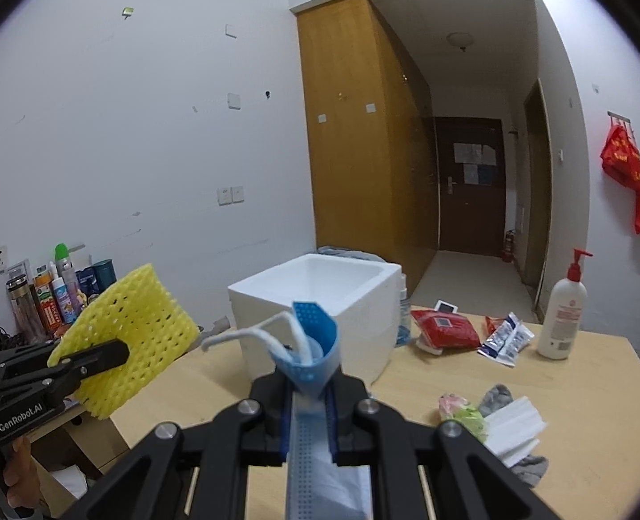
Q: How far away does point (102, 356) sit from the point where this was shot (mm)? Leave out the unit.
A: 126
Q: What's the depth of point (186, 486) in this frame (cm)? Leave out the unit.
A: 5.2
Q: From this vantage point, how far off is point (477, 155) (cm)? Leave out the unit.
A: 324.9
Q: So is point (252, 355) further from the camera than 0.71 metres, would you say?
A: No
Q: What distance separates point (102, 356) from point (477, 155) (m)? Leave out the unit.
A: 4.261
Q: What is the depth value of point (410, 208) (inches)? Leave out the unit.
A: 83.4
